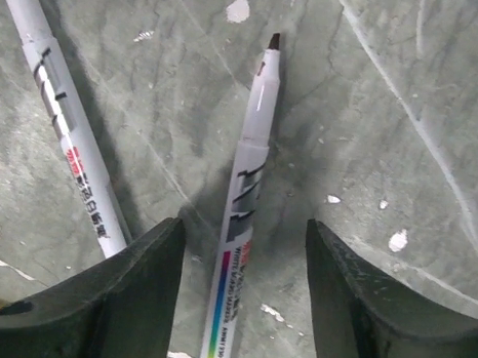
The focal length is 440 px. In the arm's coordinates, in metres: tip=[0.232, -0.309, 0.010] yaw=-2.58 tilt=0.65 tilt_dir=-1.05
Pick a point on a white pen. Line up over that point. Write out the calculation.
White pen: at (42, 51)
Going straight down, the gripper lands at: (245, 227)
Error right in the image: about -0.059 m
Error up in the image: about 0.056 m
Image right, in the arm's axes = (cos(yaw), sin(yaw)) = (cos(-2.58), sin(-2.58)) = (-0.846, -0.533)
Image up, in the arm's axes = (-sin(yaw), cos(yaw)) = (0.533, -0.846)
Move = error right * image right + error up * image up = -0.059 * (-0.846, -0.533) + 0.056 * (0.533, -0.846) = (0.080, -0.016) m
Goal = tip + move = (0.232, -0.309) + (0.080, -0.016) = (0.312, -0.325) m
Length of the move = sqrt(0.080^2 + (-0.016)^2) = 0.082 m
Lined up before moving (within 0.02 m)? 0.082 >= 0.02, so no
